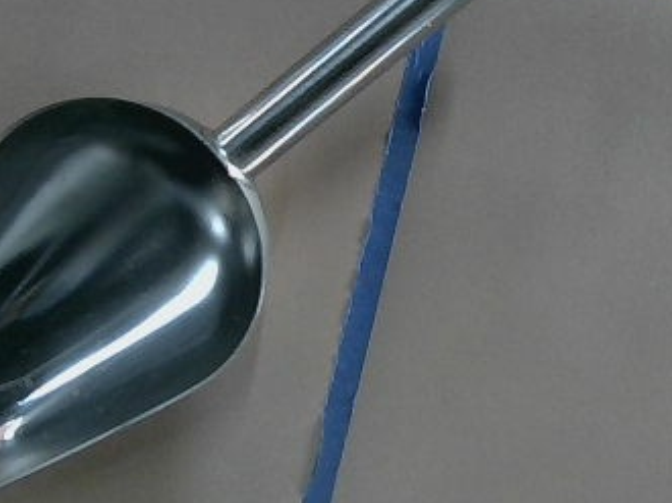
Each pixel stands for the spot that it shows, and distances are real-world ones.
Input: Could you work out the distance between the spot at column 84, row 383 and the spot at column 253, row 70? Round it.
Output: Roughly 5 inches in a straight line.
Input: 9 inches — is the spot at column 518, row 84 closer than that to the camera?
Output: No
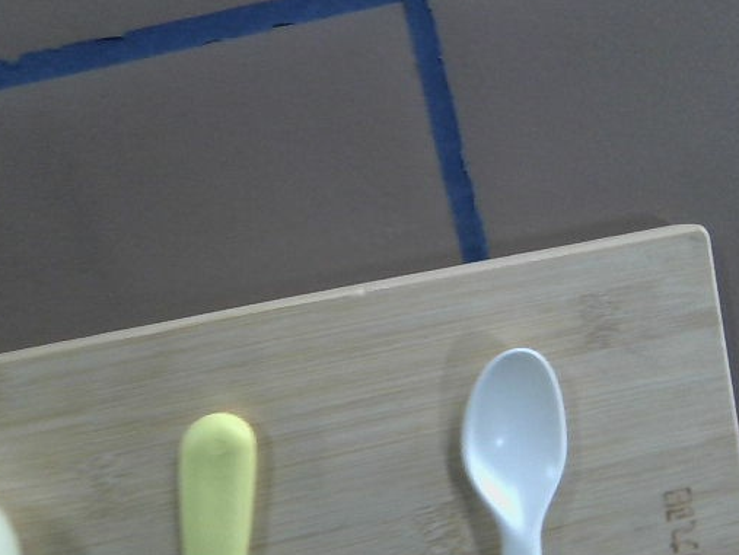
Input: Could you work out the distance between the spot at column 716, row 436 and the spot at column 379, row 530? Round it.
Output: Roughly 4 inches in a straight line.
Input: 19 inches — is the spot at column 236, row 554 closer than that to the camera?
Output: Yes
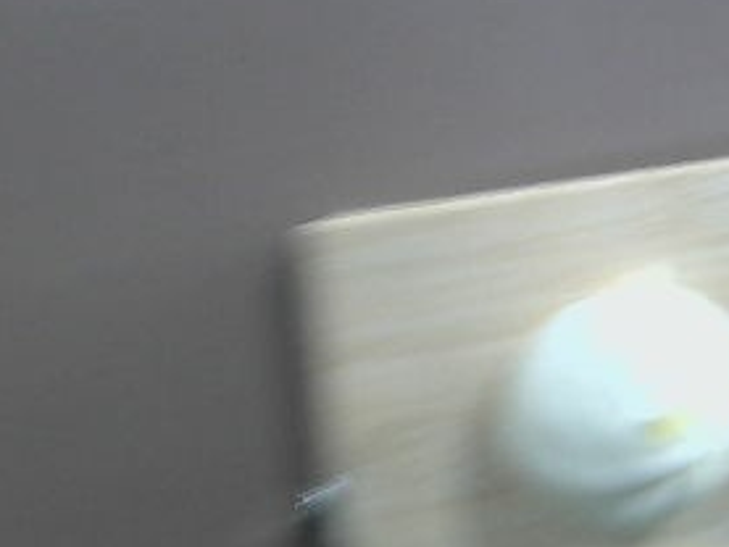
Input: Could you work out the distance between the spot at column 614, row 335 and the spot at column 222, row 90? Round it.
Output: Roughly 4 inches in a straight line.
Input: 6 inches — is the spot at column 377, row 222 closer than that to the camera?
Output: No
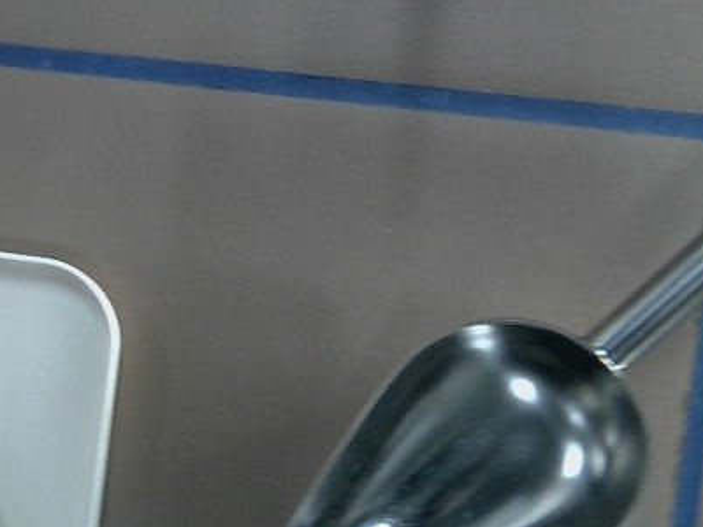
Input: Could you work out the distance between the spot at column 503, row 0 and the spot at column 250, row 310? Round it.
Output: Roughly 6 inches in a straight line.
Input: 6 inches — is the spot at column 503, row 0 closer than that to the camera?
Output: No
